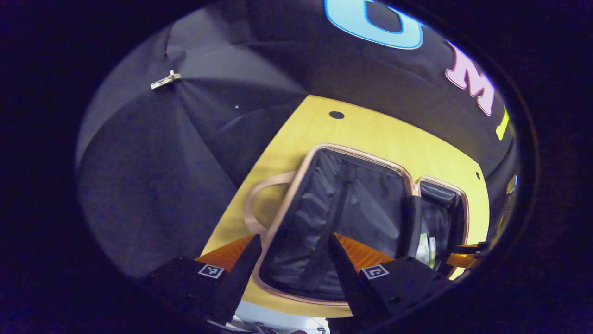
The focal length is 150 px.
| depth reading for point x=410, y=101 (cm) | 34.0 |
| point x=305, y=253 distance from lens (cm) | 16.8 |
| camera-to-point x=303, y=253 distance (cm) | 16.8 |
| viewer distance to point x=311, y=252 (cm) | 17.0 |
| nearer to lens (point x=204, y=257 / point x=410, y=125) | point x=204, y=257 |
